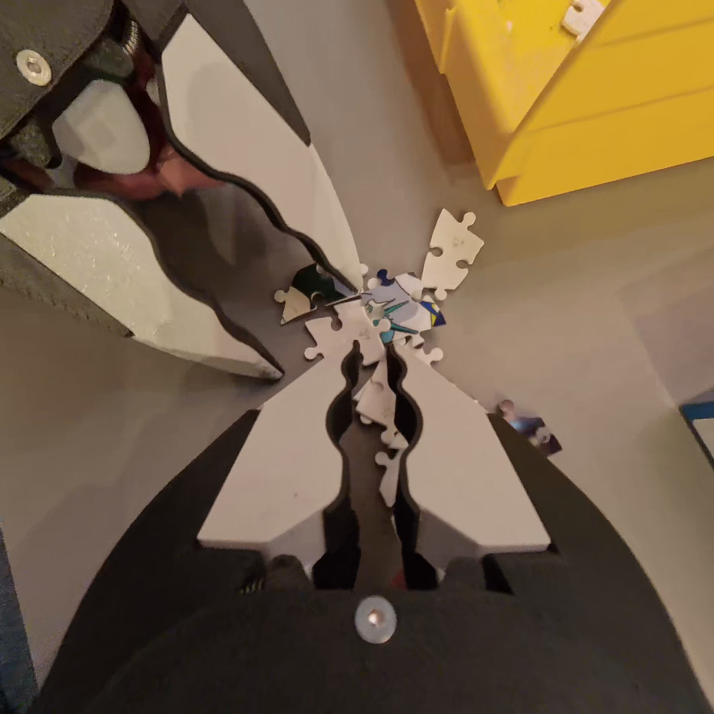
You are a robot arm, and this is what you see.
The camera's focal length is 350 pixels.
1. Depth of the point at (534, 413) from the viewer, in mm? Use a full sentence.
Along the camera's viewing axis, the point at (534, 413) is 146 mm out.
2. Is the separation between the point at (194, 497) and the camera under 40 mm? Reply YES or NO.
NO
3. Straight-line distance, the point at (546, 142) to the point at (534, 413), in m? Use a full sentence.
The vector from the point at (546, 142) to the point at (534, 413) has a length of 0.104 m.
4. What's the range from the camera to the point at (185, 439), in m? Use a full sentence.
In camera coordinates, the point at (185, 439) has a depth of 0.155 m.
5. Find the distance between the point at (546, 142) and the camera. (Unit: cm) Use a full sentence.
The point at (546, 142) lies at roughly 12.7 cm from the camera.
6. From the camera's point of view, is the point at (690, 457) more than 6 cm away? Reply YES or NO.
YES
